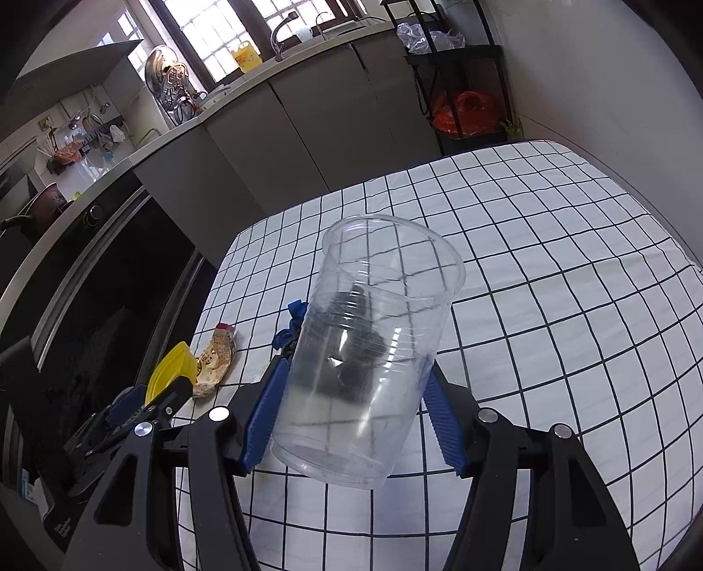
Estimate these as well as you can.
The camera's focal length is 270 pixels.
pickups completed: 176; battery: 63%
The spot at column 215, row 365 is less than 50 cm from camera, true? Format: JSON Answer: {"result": true}
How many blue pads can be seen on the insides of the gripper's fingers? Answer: There are two blue pads.
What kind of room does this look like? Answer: It looks like a kitchen.
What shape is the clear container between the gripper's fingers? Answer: A tapered cylinder
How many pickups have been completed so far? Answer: So far, 176 pickups have been completed.
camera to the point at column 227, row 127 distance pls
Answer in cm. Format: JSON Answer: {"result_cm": 89.6}
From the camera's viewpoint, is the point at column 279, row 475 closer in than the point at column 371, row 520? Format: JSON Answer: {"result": false}
